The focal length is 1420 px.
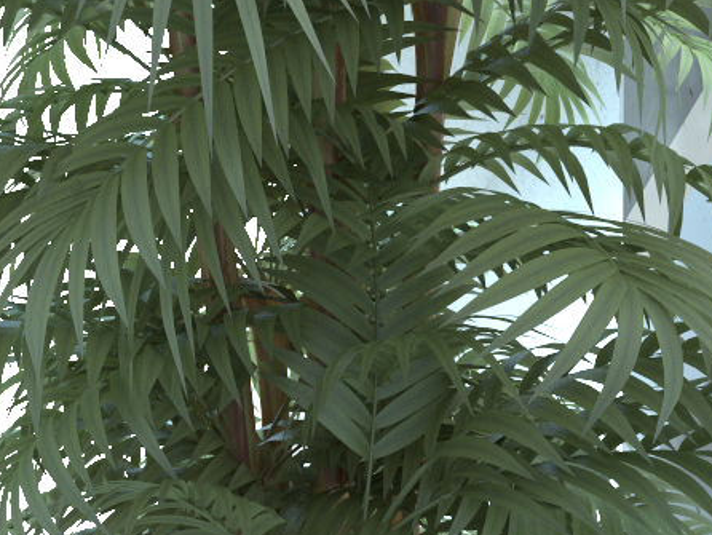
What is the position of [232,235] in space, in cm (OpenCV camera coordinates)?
(-7, -2, 84)

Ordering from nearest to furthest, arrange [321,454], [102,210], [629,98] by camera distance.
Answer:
[102,210]
[321,454]
[629,98]

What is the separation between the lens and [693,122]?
2.30 m

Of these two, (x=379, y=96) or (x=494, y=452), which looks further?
(x=379, y=96)

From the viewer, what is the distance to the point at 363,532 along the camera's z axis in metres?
0.96

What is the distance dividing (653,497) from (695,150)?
4.89 ft

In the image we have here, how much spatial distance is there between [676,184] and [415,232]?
0.17m

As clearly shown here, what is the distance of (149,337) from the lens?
0.98 m

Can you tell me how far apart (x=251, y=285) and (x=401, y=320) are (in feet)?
0.37

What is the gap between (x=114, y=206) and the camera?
794 mm

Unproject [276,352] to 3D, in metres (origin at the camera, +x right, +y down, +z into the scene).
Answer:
(-0.05, 0.06, 0.97)

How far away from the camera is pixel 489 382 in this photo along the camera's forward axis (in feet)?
3.14

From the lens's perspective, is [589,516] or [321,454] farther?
[321,454]

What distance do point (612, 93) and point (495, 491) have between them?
161cm

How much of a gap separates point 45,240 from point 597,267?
313 millimetres

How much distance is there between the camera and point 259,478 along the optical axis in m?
1.07

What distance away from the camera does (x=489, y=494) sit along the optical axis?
92cm

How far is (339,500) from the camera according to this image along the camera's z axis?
107 centimetres

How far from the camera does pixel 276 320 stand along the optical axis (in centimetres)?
102

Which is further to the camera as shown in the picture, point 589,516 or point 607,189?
point 607,189

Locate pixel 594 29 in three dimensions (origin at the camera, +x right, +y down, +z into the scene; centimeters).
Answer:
(16, -16, 96)

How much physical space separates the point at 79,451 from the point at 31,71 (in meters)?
0.47

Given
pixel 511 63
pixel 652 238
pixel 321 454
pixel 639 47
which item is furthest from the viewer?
pixel 321 454
